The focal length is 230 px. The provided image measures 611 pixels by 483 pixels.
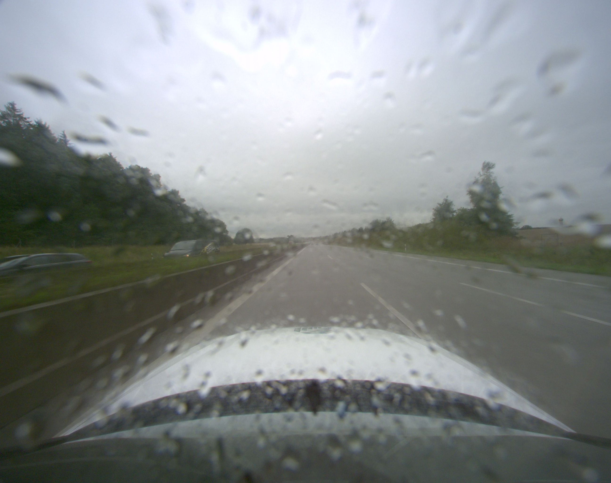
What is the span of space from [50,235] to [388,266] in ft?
155

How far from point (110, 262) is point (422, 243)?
37.8 meters

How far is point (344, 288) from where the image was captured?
7386 mm

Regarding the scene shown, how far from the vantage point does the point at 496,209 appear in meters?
30.9

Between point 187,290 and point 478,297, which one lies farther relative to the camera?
point 478,297

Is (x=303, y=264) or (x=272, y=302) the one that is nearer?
(x=272, y=302)

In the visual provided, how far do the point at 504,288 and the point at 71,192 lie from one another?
5346cm

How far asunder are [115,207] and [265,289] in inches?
2226

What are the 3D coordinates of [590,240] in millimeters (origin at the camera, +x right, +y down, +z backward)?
(22980, 41, -18736)

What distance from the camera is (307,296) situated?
21.4 feet

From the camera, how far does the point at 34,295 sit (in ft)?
8.42

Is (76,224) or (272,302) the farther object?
(76,224)

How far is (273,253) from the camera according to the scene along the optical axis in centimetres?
1640

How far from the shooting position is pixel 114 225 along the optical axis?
45731 mm

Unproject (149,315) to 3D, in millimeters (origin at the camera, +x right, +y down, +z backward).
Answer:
(-2699, 1248, -3839)

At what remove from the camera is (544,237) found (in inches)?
801

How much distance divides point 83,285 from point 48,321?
1361 millimetres

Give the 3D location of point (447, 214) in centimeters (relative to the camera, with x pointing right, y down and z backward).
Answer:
(2805, -513, -4670)

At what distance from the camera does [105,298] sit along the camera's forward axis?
309 centimetres

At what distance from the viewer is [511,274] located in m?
9.88

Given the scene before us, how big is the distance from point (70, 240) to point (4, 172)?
37.4 feet

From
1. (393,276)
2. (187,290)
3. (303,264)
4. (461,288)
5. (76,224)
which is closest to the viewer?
(187,290)

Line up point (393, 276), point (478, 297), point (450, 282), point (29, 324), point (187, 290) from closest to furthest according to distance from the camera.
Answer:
1. point (29, 324)
2. point (187, 290)
3. point (478, 297)
4. point (450, 282)
5. point (393, 276)
